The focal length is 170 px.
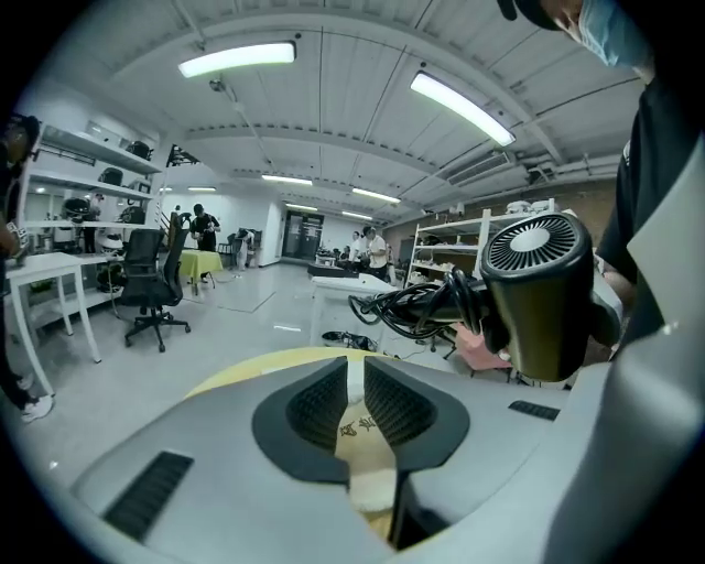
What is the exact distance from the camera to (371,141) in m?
2.432

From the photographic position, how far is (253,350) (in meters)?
1.388

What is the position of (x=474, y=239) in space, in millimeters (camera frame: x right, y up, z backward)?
(2375, 765, -2836)

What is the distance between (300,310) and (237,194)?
16.645 ft

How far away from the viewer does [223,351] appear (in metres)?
1.219

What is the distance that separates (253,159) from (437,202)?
16.543ft

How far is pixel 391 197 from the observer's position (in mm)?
4062

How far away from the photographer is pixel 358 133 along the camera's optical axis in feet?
7.447

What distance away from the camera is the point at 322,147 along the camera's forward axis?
2.737 meters

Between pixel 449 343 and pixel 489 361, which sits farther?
pixel 449 343

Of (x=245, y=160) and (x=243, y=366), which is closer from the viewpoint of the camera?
(x=243, y=366)

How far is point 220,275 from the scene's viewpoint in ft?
11.503

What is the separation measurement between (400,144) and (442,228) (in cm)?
184.9

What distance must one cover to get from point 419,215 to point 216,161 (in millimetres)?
6073

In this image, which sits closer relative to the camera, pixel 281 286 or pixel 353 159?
pixel 353 159

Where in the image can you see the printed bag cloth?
(358, 430)

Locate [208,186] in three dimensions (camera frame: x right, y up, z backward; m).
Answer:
(-5.029, 3.178, -4.237)

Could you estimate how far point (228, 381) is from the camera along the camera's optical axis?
245mm
